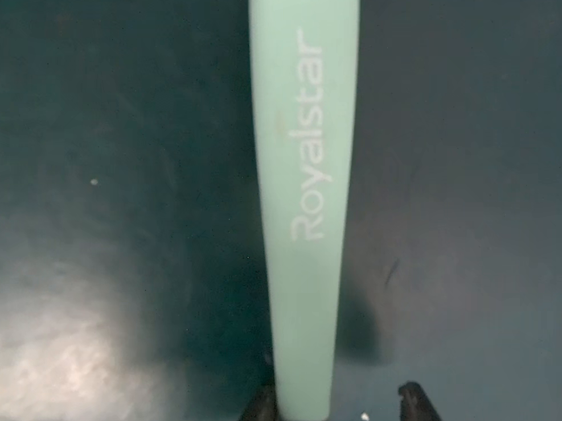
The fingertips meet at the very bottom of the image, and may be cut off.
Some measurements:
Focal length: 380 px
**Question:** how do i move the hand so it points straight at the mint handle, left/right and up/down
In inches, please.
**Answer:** left 0.2 / up 2.7

